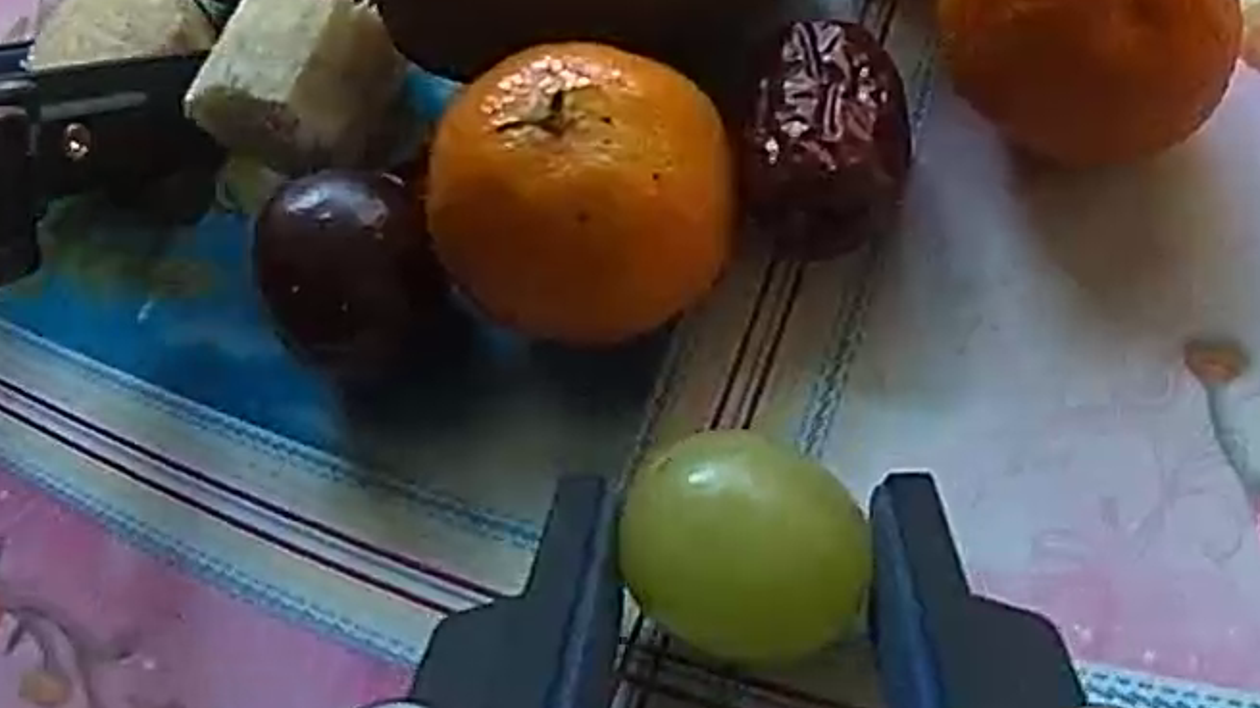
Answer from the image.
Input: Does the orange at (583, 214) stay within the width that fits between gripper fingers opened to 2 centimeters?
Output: no
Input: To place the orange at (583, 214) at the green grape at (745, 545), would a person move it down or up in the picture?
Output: down
